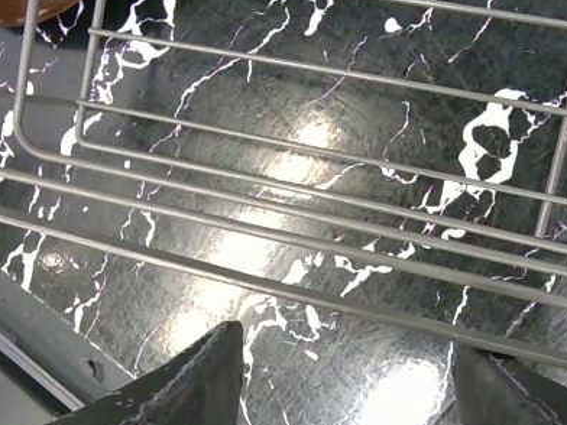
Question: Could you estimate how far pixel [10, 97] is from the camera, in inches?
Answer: Estimated at 12 in.

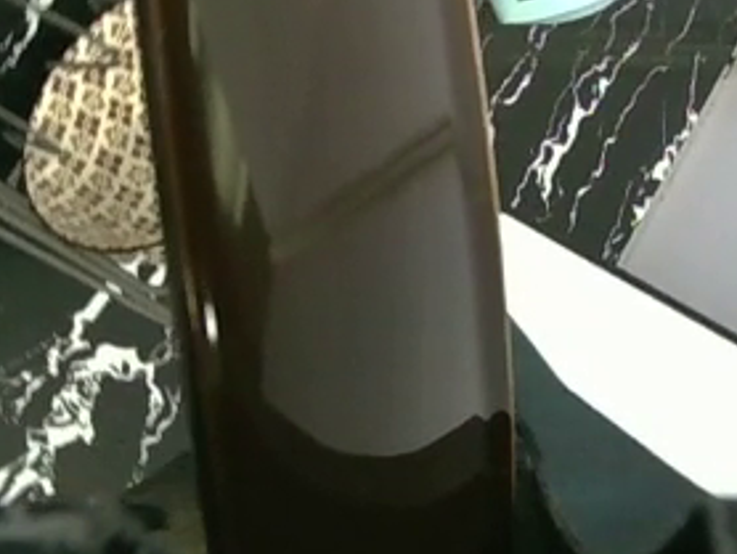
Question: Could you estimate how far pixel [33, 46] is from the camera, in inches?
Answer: Estimated at 16 in.

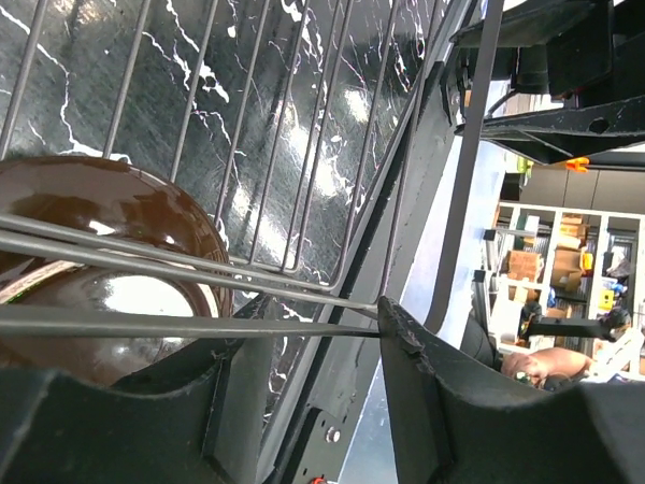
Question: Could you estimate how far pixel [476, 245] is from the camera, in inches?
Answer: Estimated at 35 in.

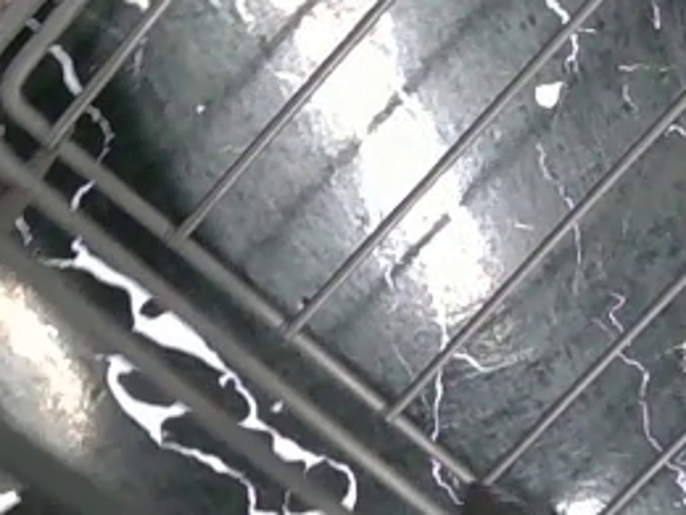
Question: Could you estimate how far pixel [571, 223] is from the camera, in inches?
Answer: Estimated at 10 in.

